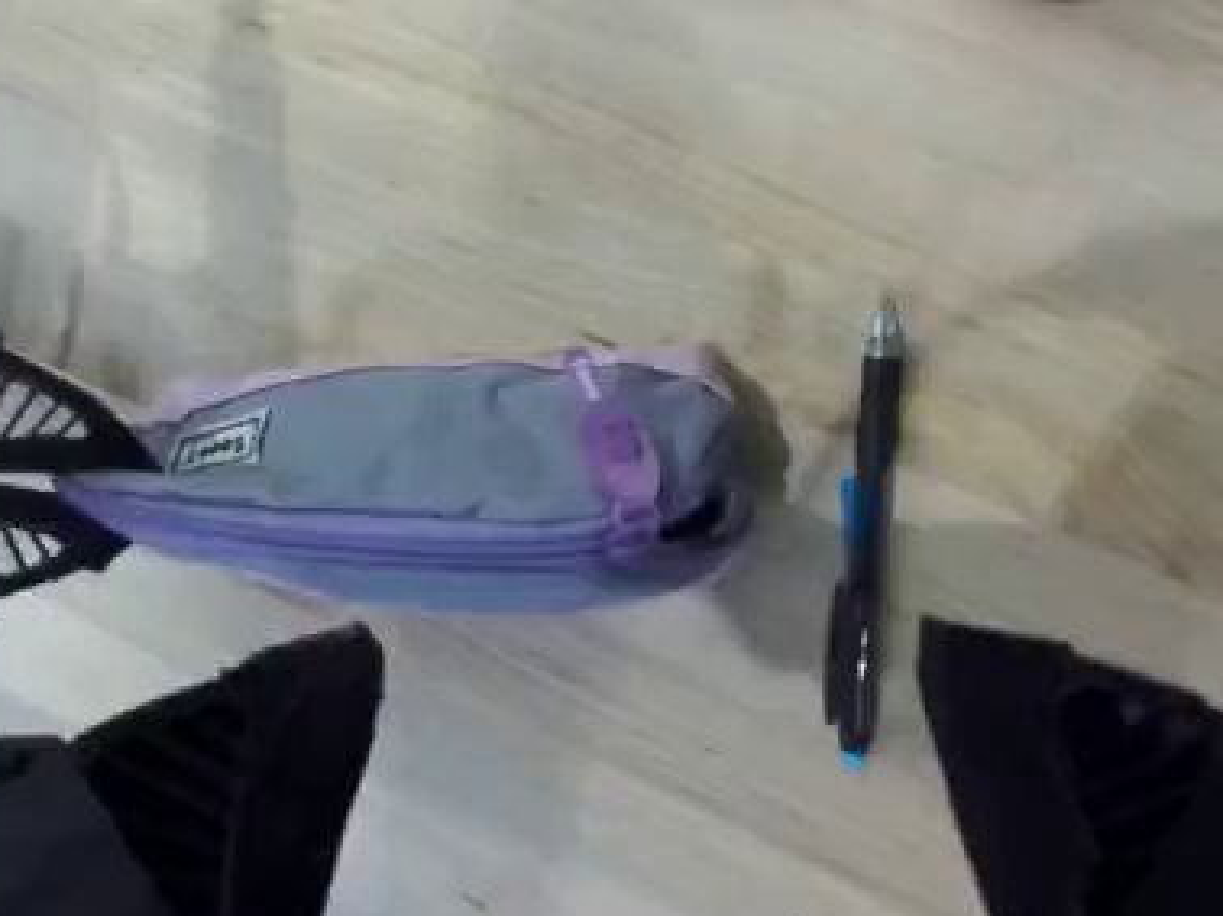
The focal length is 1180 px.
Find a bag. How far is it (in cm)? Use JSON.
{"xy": [480, 483], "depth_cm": 31.4}
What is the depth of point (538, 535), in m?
0.31
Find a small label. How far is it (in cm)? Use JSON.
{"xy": [215, 448], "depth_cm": 37.7}
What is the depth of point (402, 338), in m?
0.42
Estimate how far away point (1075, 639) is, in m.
0.37
